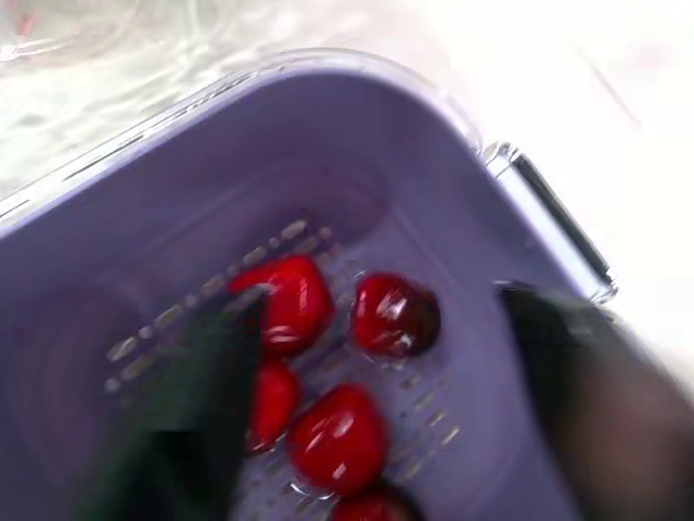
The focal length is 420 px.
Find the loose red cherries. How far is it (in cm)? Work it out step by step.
Position in the image: (337, 443)
Opposite edges: (304, 477), (379, 411)
Apparent size = √((379 − 304)² + (477 − 411)²) = 100 px
Actual size ≈ 3.2 cm
Depth = focal length × actual size / apparent size = 420 × 3.2 / 100 = 13.4 cm
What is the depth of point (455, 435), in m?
0.154
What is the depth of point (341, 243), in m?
0.157
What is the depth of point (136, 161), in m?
0.095
